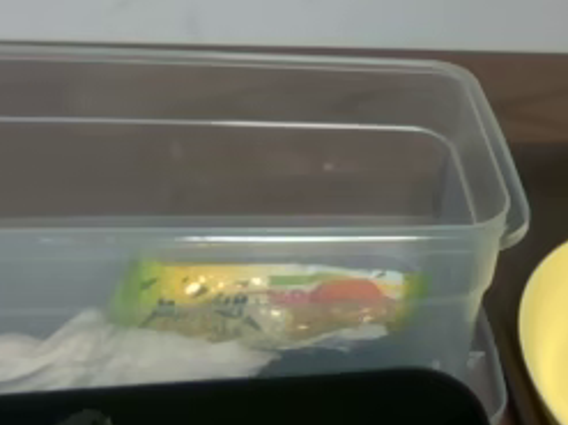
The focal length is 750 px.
Tell me whether the yellow-green wrapper seen at <267, 292> is closer to the camera than the spot at <530, 127>. (Y/N)
Answer:
Y
Quick sanity check: the spot at <196, 217> more than 30 centimeters out from the camera? (Y/N)
Answer:
Y
Looking at this photo, is the spot at <189, 95> farther from the camera than the spot at <10, 412>? (Y/N)
Answer:
Y
How far is the spot at <341, 175> from me, looking through this camera?
Answer:
about 36.7 centimeters
